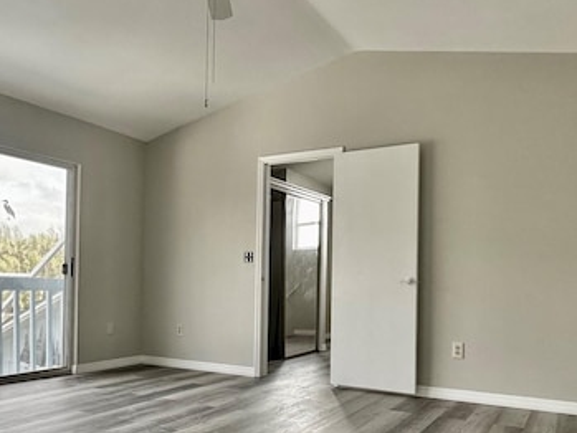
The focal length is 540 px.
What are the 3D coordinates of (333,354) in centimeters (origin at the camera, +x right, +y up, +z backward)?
(36, -111, -421)

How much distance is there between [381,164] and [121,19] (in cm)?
205

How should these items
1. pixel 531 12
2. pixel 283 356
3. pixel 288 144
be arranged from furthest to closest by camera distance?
pixel 283 356, pixel 288 144, pixel 531 12

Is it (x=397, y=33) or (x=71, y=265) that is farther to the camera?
(x=71, y=265)

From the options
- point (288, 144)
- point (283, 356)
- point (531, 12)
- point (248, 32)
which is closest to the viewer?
point (531, 12)

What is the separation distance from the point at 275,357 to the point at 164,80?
2.95m

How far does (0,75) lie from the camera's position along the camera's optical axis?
159 inches

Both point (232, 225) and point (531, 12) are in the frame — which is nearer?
point (531, 12)

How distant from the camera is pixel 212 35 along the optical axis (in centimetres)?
393

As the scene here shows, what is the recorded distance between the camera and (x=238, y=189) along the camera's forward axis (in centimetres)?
496

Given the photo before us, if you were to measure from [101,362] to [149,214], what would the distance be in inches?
60.4

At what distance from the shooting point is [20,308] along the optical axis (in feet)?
14.6

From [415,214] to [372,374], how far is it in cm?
126

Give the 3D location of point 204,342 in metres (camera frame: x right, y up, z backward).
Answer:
(-0.79, -1.20, -4.96)

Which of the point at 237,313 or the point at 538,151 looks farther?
the point at 237,313

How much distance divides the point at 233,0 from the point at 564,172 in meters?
2.44

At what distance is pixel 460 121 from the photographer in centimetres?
403

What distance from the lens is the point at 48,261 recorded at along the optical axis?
4.70 m

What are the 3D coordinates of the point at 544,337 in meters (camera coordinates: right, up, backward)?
(1.73, -0.82, -3.56)

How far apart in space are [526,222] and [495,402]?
1268mm

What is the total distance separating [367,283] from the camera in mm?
4128

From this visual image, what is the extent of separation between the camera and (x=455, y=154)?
401cm

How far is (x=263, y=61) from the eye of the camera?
4422mm
